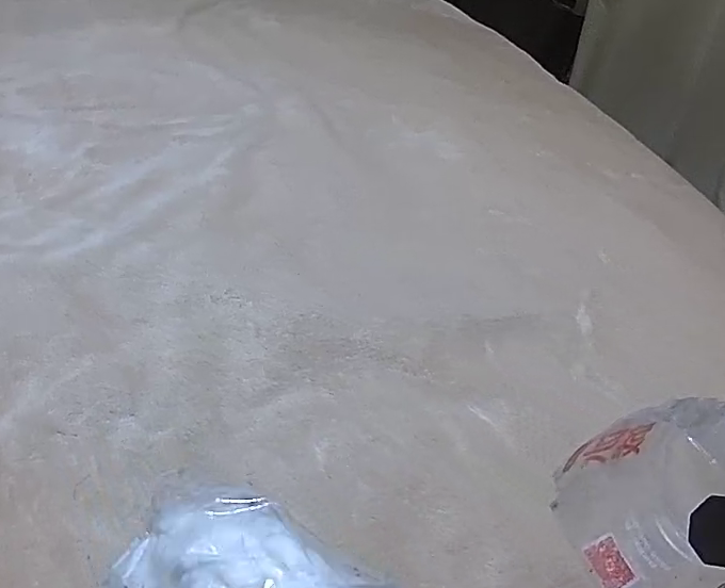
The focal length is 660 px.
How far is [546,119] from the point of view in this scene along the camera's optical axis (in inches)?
35.89

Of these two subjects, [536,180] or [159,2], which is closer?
[536,180]

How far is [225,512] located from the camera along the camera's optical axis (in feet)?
0.341

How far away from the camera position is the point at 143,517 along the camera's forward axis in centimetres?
27.7

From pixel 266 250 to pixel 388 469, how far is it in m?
0.189

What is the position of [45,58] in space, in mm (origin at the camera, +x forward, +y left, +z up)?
(687, 352, 302)

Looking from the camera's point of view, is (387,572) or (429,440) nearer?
(387,572)

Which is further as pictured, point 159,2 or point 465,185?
point 159,2

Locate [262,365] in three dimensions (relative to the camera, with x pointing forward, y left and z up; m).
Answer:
(0.376, 0.057, -0.041)

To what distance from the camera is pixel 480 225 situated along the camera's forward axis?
58.3 centimetres

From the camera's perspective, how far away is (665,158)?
174.4 centimetres

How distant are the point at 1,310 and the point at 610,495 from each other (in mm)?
338

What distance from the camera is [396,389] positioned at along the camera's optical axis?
39.0 cm

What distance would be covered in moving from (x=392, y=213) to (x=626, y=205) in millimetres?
363

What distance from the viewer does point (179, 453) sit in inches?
12.31

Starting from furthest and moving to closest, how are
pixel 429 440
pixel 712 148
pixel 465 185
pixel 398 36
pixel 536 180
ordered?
pixel 712 148, pixel 398 36, pixel 536 180, pixel 465 185, pixel 429 440

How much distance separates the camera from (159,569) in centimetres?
9.5

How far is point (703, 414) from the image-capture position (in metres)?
0.179

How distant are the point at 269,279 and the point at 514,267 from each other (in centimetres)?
21.7

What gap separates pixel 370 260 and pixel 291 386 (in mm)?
147

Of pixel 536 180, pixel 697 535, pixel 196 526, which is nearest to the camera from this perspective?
pixel 196 526

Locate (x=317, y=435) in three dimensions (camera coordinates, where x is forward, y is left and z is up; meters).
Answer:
(0.345, 0.024, -0.075)

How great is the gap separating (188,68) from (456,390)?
51.4cm
